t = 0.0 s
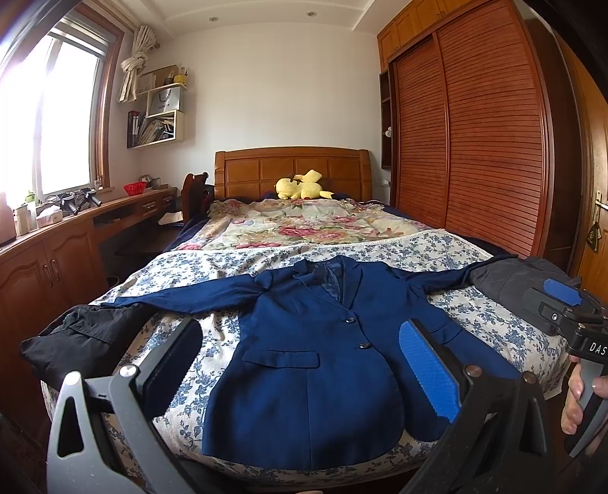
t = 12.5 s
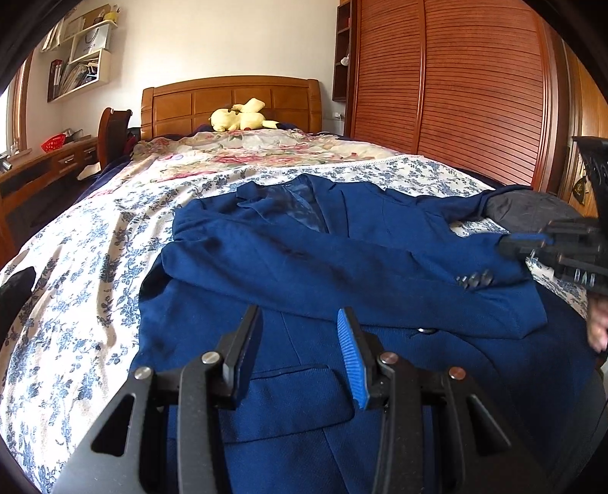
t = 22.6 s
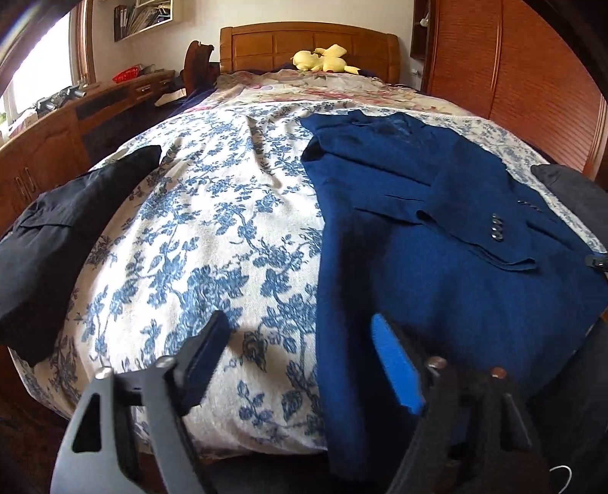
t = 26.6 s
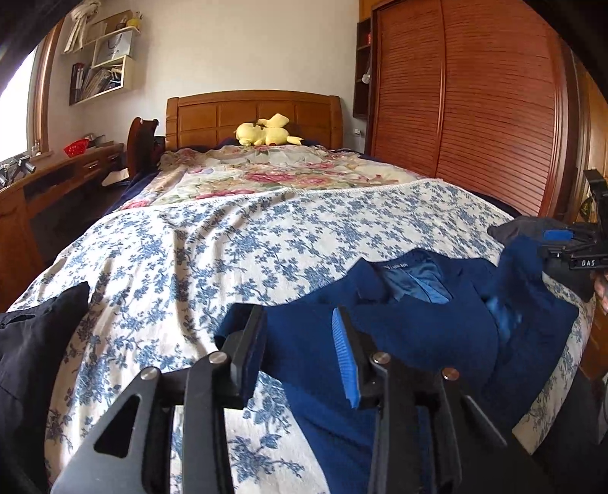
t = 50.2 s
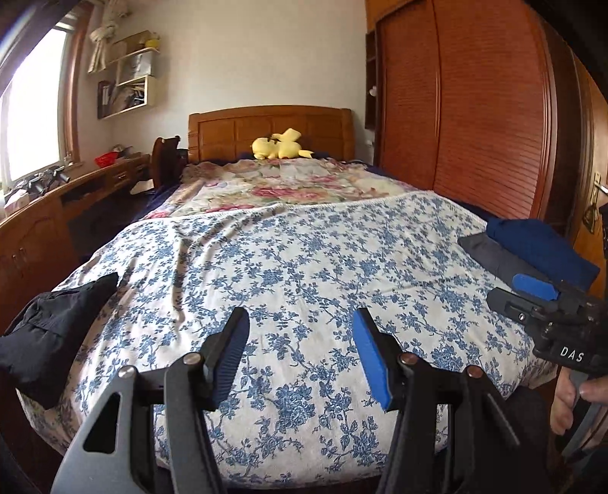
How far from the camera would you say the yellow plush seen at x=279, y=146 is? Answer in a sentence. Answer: The camera depth at the yellow plush seen at x=279, y=146 is 1713 mm.
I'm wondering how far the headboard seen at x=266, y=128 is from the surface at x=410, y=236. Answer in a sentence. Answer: As the crow flies, the surface at x=410, y=236 to the headboard seen at x=266, y=128 is 1615 mm.
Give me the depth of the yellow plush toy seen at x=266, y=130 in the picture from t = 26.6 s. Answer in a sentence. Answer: Seen from the camera, the yellow plush toy seen at x=266, y=130 in the picture from t = 26.6 s lies at a depth of 1539 mm.
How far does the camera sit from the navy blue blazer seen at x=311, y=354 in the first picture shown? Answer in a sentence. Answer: From where the picture was taken, the navy blue blazer seen at x=311, y=354 in the first picture shown is about 385 mm away.
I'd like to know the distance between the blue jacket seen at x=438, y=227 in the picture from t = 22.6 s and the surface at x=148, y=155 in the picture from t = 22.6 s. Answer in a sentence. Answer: The distance of the blue jacket seen at x=438, y=227 in the picture from t = 22.6 s from the surface at x=148, y=155 in the picture from t = 22.6 s is about 398 mm.
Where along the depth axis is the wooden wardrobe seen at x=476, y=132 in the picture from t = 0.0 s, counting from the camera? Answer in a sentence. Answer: The distance from the camera to the wooden wardrobe seen at x=476, y=132 in the picture from t = 0.0 s is 846 mm.
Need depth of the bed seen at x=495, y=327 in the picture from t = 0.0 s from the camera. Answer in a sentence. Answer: The range from the camera to the bed seen at x=495, y=327 in the picture from t = 0.0 s is 396 mm.
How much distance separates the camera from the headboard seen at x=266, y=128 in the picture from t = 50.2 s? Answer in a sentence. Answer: The distance between the lens and the headboard seen at x=266, y=128 in the picture from t = 50.2 s is 1792 mm.
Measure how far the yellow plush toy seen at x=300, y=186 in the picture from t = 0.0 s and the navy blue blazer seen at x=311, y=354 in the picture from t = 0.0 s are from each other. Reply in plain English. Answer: Straight-line distance, the yellow plush toy seen at x=300, y=186 in the picture from t = 0.0 s to the navy blue blazer seen at x=311, y=354 in the picture from t = 0.0 s: 1689 mm.
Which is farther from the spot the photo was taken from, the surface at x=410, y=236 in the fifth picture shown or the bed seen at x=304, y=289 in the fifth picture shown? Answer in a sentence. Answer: Depth comparison of the surface at x=410, y=236 in the fifth picture shown and the bed seen at x=304, y=289 in the fifth picture shown: the farther is the surface at x=410, y=236 in the fifth picture shown.
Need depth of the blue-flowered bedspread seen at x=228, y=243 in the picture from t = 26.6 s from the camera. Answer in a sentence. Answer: Relative to the camera, the blue-flowered bedspread seen at x=228, y=243 in the picture from t = 26.6 s sits at a depth of 451 mm.
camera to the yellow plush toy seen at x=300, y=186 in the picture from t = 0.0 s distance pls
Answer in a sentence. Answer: The camera is separated from the yellow plush toy seen at x=300, y=186 in the picture from t = 0.0 s by 1922 mm.
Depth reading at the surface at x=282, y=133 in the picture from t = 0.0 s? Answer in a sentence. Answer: The surface at x=282, y=133 in the picture from t = 0.0 s sits 2012 mm from the camera.
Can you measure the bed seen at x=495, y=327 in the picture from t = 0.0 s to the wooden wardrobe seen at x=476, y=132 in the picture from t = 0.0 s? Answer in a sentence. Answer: The direct distance between the bed seen at x=495, y=327 in the picture from t = 0.0 s and the wooden wardrobe seen at x=476, y=132 in the picture from t = 0.0 s works out to 990 mm.
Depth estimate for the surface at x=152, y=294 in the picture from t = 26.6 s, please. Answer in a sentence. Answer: In camera coordinates, the surface at x=152, y=294 in the picture from t = 26.6 s has a depth of 294 mm.
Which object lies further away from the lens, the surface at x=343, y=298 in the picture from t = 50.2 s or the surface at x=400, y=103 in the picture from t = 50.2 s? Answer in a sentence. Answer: Depth comparison of the surface at x=343, y=298 in the picture from t = 50.2 s and the surface at x=400, y=103 in the picture from t = 50.2 s: the farther is the surface at x=400, y=103 in the picture from t = 50.2 s.
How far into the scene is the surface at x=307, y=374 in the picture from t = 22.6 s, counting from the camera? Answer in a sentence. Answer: Seen from the camera, the surface at x=307, y=374 in the picture from t = 22.6 s lies at a depth of 105 mm.
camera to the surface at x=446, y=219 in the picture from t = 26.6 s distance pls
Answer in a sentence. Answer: From the lens, the surface at x=446, y=219 in the picture from t = 26.6 s is about 612 mm away.
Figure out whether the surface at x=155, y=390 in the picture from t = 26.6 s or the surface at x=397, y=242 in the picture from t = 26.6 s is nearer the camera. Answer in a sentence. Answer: Of the surface at x=397, y=242 in the picture from t = 26.6 s and the surface at x=155, y=390 in the picture from t = 26.6 s, the shallower in depth is the surface at x=155, y=390 in the picture from t = 26.6 s.
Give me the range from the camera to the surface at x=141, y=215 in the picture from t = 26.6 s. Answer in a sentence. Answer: The z-distance from the camera to the surface at x=141, y=215 in the picture from t = 26.6 s is 568 mm.
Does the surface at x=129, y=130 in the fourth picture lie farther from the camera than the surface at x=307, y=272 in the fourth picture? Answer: Yes.
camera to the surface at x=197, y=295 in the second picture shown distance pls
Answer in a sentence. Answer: The surface at x=197, y=295 in the second picture shown has a depth from the camera of 208 mm.
